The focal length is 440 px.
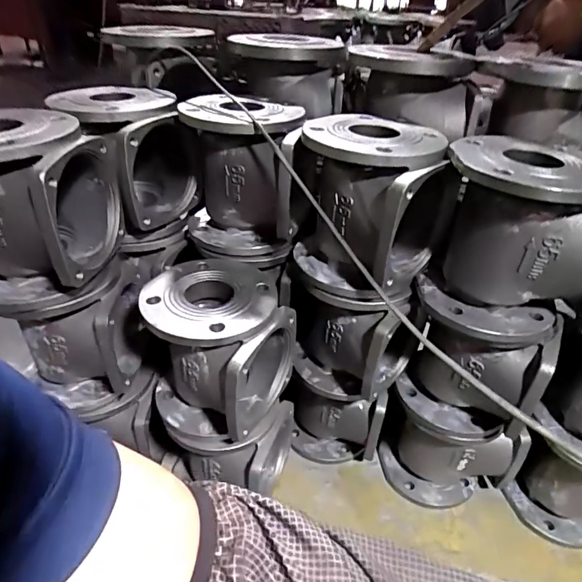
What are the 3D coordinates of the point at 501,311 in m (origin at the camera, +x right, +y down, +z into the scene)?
(0.263, 0.025, 0.551)

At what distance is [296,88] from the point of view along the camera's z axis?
69.5cm

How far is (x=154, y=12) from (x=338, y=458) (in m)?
0.834

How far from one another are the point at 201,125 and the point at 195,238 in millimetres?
180

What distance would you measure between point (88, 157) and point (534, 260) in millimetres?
532

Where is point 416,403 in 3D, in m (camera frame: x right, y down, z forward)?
(0.196, 0.175, 0.688)

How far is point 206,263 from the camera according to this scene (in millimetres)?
645

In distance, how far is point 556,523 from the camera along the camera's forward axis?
0.747m

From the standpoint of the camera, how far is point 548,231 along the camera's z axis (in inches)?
18.53

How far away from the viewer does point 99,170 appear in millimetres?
554

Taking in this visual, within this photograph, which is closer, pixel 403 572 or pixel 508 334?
pixel 403 572

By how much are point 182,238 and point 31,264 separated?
0.238 m

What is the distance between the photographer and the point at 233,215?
659 millimetres

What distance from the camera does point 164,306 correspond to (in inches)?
22.08

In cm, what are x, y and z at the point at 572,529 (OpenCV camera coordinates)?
(47.2, 40.1, 74.0)

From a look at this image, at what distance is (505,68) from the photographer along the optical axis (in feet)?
1.920

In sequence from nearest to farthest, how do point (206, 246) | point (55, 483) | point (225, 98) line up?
1. point (55, 483)
2. point (225, 98)
3. point (206, 246)

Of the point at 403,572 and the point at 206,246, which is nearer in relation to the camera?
the point at 403,572

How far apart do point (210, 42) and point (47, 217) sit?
0.408 metres

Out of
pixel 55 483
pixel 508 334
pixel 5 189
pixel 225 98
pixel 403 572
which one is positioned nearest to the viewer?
pixel 55 483

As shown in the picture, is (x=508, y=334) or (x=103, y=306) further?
(x=103, y=306)

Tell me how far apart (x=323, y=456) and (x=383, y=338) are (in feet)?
1.199

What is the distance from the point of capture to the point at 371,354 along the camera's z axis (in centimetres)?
59.4
